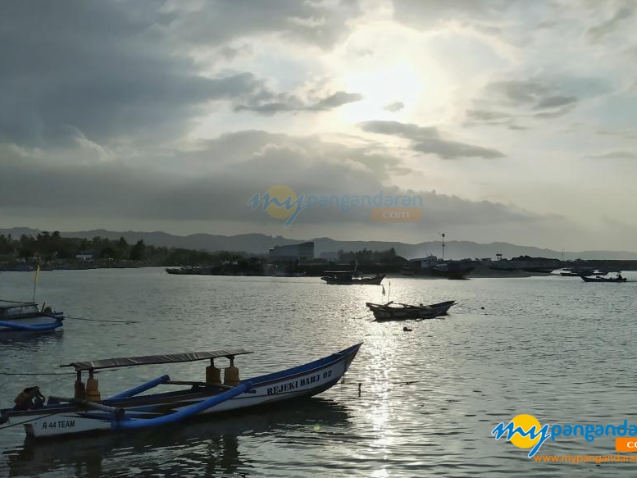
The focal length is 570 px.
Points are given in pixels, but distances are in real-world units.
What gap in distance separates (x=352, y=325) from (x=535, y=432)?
124 ft

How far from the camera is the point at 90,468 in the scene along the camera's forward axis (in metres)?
15.6

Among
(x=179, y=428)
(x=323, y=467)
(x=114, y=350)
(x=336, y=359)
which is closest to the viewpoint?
(x=323, y=467)

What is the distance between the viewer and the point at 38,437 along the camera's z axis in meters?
17.0

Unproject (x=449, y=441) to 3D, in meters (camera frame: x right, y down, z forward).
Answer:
(4.20, 6.52, 18.44)

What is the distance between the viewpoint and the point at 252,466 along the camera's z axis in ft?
53.4

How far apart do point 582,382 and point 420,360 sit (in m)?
9.39

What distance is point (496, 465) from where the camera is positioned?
16.5 metres

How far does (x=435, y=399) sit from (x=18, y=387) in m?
18.9

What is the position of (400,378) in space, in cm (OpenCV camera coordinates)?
(415, 711, 2908)

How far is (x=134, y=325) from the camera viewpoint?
2074 inches

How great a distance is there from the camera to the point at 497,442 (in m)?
18.5

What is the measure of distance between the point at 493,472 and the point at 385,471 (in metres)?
2.98

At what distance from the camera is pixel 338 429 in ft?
64.8

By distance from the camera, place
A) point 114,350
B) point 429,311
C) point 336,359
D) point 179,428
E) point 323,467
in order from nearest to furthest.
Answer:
point 323,467
point 179,428
point 336,359
point 114,350
point 429,311

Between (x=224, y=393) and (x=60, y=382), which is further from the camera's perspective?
(x=60, y=382)

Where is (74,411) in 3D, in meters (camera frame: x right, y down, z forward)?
(-7.64, 5.42, 17.27)

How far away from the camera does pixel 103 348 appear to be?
38449 millimetres

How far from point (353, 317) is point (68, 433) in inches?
2013

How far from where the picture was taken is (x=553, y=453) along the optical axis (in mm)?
17514

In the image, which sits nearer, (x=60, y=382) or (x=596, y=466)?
(x=596, y=466)

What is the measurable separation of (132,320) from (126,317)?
4.59 m

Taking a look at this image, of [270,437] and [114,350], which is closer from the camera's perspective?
[270,437]
